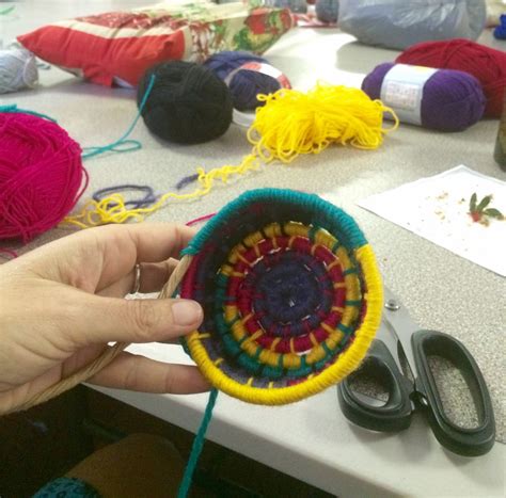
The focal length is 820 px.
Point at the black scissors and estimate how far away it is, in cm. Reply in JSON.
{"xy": [416, 383], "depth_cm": 54.7}
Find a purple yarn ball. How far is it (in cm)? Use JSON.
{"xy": [440, 97], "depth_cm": 85.5}
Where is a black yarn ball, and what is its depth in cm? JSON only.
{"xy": [185, 102], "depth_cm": 80.7}
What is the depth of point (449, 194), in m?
0.757
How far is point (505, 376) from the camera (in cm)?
56.7
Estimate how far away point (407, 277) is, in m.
0.645
